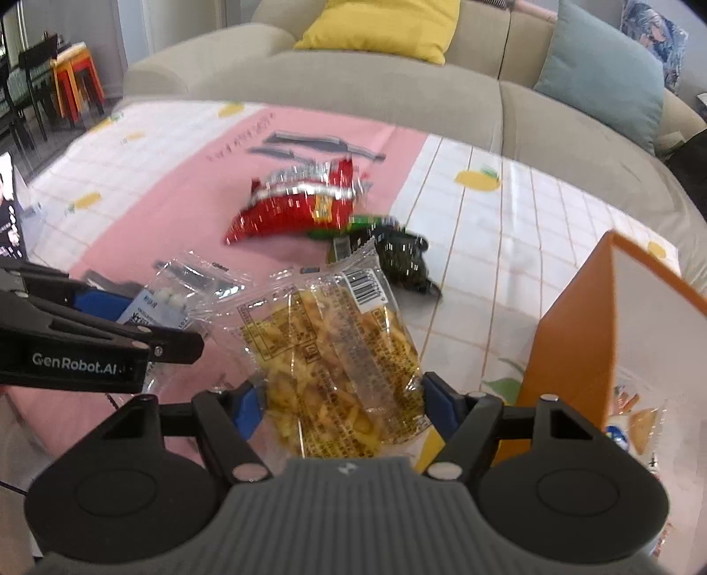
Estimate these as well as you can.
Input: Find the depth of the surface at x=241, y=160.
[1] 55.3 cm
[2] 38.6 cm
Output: [2]
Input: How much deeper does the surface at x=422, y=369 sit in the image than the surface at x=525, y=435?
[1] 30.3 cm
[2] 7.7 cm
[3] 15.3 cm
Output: [3]
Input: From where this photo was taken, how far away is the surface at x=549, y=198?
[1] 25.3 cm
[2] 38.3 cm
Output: [2]
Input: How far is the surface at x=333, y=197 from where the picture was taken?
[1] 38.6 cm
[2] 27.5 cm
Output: [2]
